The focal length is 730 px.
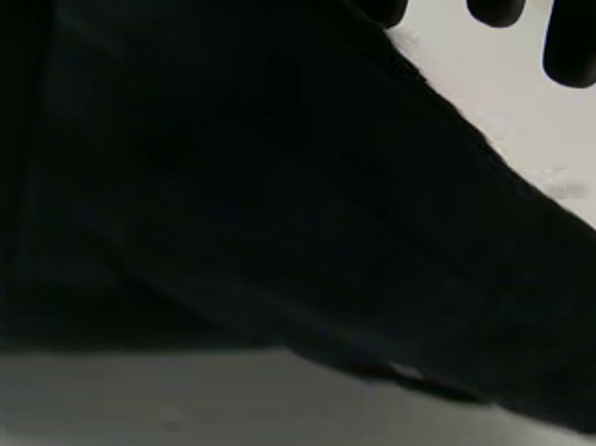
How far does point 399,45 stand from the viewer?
42.5cm

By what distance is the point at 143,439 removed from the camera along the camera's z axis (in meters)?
0.170

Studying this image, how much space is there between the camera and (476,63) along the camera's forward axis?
44.3 centimetres

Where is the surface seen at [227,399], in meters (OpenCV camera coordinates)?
(-0.018, 0.045, 0.185)

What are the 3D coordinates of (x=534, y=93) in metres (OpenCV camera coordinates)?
(0.142, -0.078, 0.434)

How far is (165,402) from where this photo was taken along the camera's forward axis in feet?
0.589

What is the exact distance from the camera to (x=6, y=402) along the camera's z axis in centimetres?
17.0

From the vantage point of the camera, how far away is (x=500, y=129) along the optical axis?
37.2 centimetres

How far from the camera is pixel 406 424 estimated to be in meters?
0.193

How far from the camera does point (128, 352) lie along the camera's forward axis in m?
0.189

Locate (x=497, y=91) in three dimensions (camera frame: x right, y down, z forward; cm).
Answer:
(11.4, -7.5, 41.5)

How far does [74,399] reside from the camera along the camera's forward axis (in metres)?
0.175
